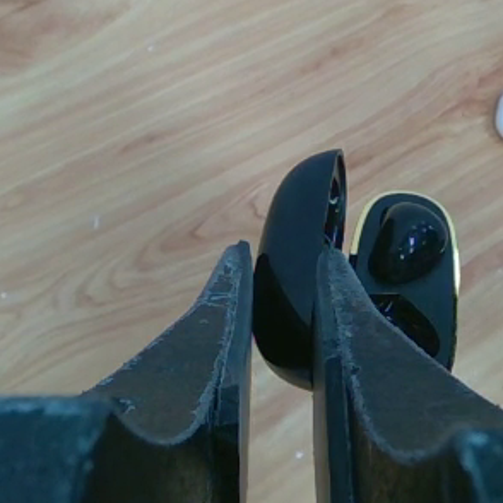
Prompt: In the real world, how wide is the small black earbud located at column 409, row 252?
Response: About 1.5 centimeters.

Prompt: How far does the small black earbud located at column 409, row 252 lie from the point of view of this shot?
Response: About 15.8 centimeters.

